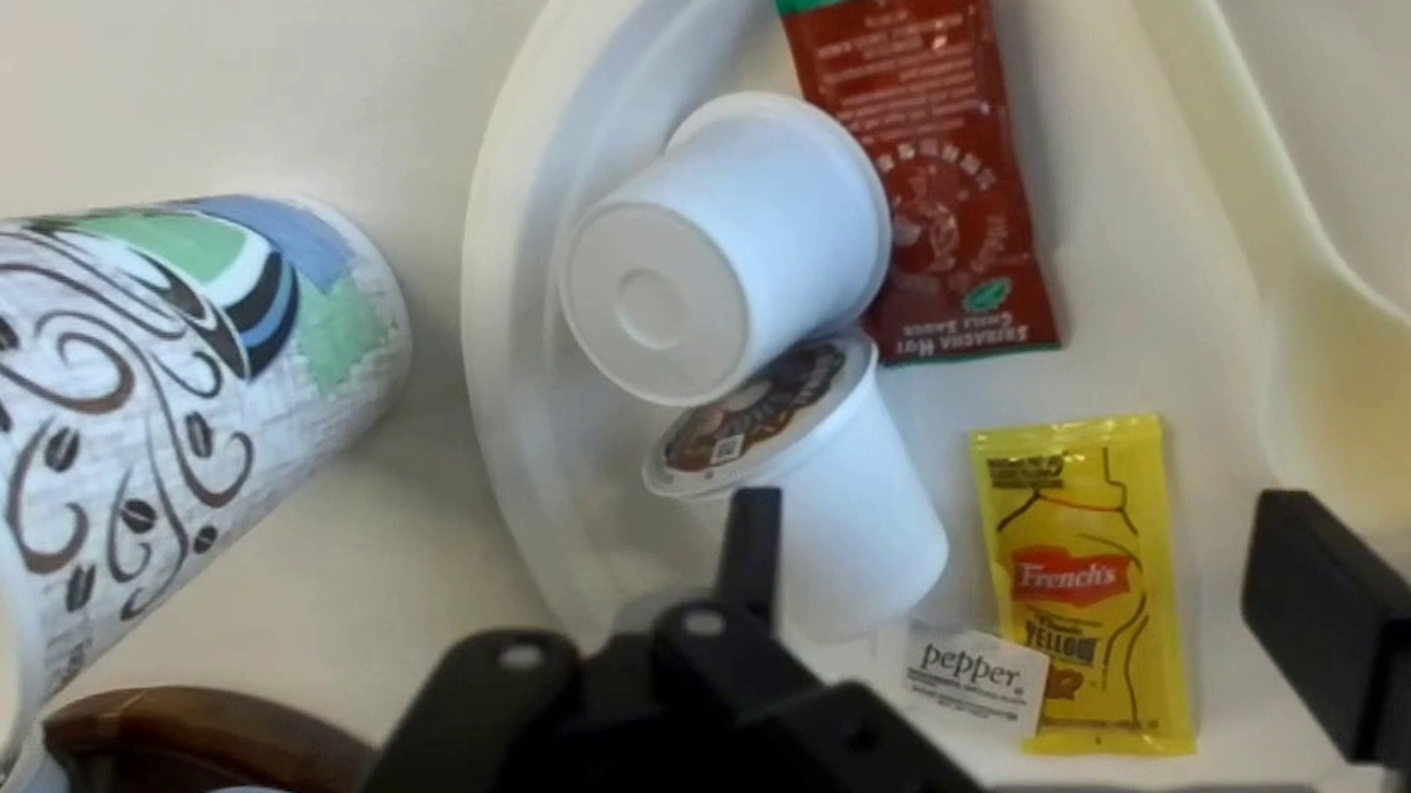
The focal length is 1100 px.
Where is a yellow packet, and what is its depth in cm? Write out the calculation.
Location: (1096, 556)
Edges: (994, 600), (1174, 582)
Size in pixels = sqrt((1174 - 994)^2 + (600 - 582)^2) = 181 px
Physical size: about 3.8 cm
Depth = focal length * physical size / size in pixels = 1100 * 3.8 / 181 = 23.1 cm
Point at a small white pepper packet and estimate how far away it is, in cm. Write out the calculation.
Location: (970, 675)
Edges: (901, 661), (1041, 701)
Size in pixels = sqrt((1041 - 901)^2 + (701 - 661)^2) = 146 px
Physical size: about 3.2 cm
Depth = focal length * physical size / size in pixels = 1100 * 3.2 / 146 = 24.1 cm
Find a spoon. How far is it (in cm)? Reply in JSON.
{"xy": [1359, 389], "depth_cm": 20.1}
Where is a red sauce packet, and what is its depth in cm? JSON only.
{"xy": [931, 164], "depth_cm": 20.1}
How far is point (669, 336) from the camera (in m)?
0.18
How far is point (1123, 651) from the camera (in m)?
0.23
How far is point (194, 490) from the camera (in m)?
0.19
